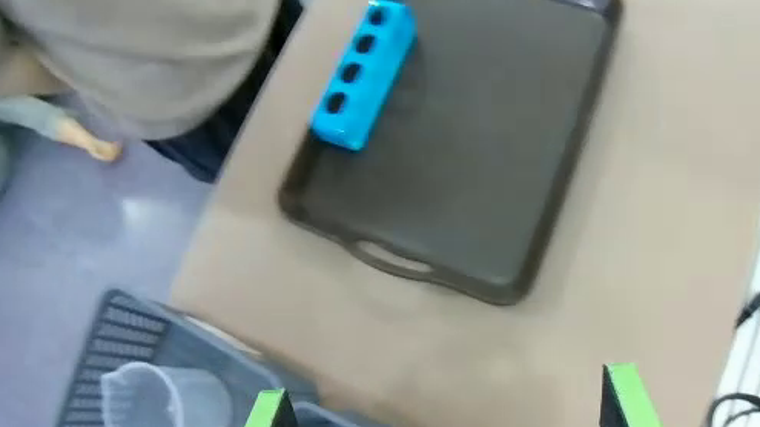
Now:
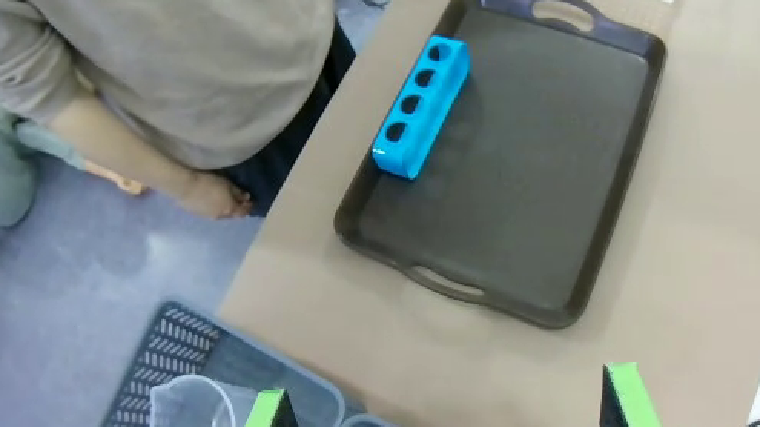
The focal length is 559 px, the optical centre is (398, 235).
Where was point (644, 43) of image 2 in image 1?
[601, 0]
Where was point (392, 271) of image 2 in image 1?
[337, 246]
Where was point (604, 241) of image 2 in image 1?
[554, 213]
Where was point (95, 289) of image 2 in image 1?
[74, 259]
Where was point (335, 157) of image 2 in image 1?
[279, 129]
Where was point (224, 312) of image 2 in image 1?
[175, 292]
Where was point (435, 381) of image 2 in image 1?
[383, 359]
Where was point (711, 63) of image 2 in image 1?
[676, 20]
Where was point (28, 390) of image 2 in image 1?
[14, 365]
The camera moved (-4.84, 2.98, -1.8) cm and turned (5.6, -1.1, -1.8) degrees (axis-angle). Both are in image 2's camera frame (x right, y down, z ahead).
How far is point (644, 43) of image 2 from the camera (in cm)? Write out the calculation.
In image 1: (601, 0)
Lens distortion: too large to triangulate
Depth ~ 63.1 cm
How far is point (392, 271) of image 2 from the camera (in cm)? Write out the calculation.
In image 1: (337, 246)
Lens distortion: small
With the camera's turn undone = (337, 246) rotated by (-5.6, 1.1, 1.8) degrees = (346, 299)
Disparity in x = 346 - 392 = -46 px
Pixels from centre = 346 - 398 = -52 px
Depth = (focal length * move right - pixels from centre * move ahead) / disparity = (559 * (-4.84) - (-52) * (-1.8)) / (-46) = (-2705.56 - 93.6) / (-46) = -2799.16 / (-46) = 60.9 cm
